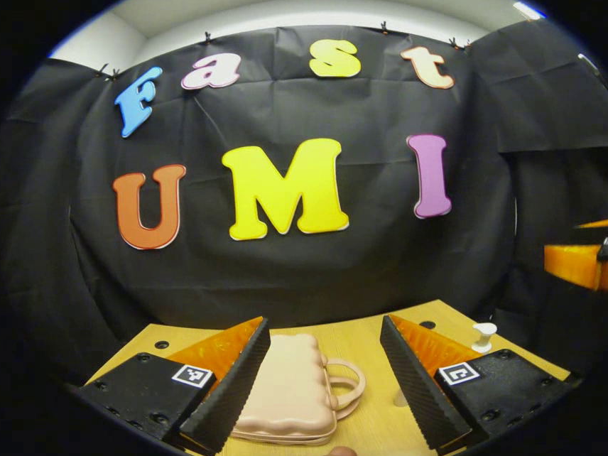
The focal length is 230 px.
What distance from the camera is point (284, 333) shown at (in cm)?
63.0

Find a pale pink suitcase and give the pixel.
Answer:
[291, 391]

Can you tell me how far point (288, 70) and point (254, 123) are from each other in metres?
0.246

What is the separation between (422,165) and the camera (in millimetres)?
622

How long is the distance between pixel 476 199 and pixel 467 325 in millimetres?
473

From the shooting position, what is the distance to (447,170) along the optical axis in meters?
0.621

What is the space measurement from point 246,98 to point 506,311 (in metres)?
1.317

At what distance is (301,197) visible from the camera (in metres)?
0.640

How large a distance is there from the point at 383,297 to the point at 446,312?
0.224 m

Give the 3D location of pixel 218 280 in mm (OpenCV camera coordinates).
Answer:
(-271, 187, 661)

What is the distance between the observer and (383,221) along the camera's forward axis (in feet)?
2.129

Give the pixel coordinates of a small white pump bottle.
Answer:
[484,337]

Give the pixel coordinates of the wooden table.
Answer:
(373, 426)

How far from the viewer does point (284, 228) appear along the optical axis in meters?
0.639

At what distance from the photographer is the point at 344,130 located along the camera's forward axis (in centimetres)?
62.0

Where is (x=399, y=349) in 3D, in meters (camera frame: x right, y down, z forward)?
(0.047, 0.072, 0.094)

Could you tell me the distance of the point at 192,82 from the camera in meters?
0.560
